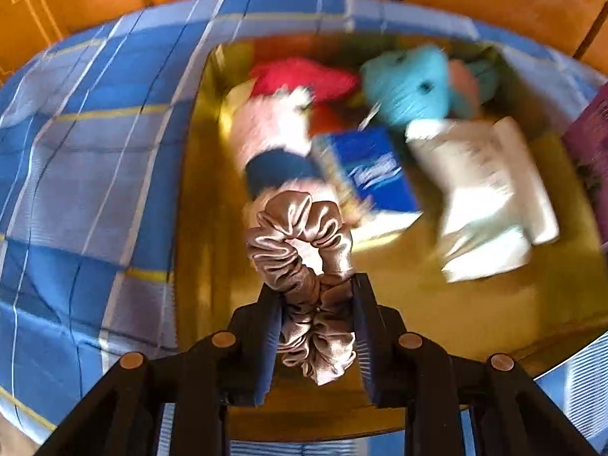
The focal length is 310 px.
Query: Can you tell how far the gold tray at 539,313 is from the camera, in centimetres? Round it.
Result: 18
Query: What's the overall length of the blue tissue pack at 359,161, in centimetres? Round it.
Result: 8
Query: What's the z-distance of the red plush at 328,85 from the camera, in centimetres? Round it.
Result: 24
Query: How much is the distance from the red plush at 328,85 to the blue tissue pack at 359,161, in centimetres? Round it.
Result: 8
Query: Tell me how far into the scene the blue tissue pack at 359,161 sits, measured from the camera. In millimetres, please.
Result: 197
